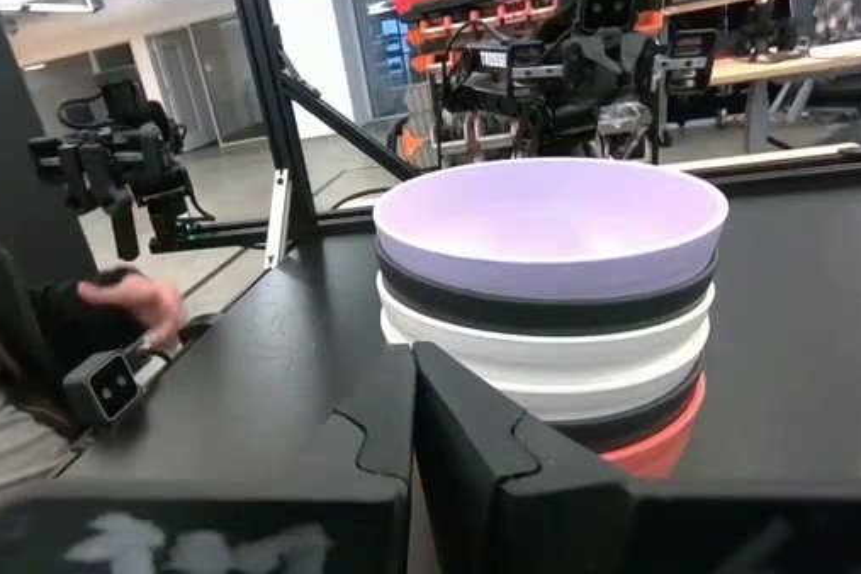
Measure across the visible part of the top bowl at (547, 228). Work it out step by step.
Physical size ≈ 12.4 cm
Opposite edges: (377, 229), (720, 229)
Size in pixels = 720 − 377 = 343 px
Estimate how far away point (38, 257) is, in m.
2.170
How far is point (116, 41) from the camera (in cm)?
473.8
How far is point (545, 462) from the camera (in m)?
0.060
